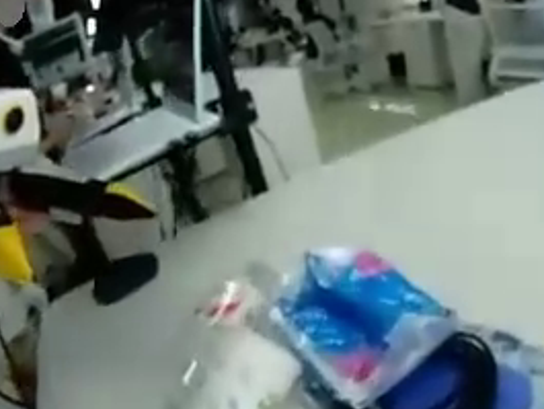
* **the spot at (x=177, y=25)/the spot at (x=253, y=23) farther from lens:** the spot at (x=253, y=23)
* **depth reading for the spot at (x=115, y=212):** 14 inches
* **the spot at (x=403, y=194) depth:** 22 inches
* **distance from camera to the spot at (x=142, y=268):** 22 inches
